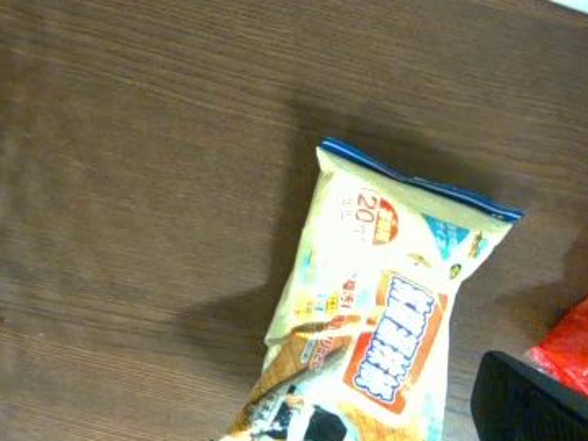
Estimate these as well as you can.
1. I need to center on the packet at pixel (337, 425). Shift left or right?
right
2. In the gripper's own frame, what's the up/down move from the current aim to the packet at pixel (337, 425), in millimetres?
186 down
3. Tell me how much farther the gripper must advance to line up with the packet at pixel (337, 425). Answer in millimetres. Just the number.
150
